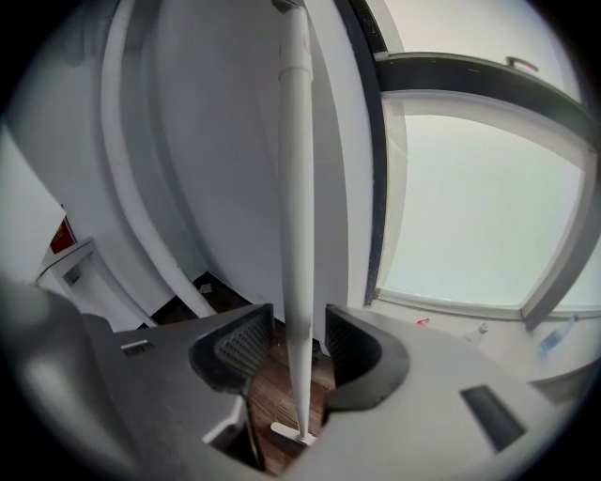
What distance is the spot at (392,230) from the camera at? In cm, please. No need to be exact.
45
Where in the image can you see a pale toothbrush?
pale toothbrush not found
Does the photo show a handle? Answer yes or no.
yes
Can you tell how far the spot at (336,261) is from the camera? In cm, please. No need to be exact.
20
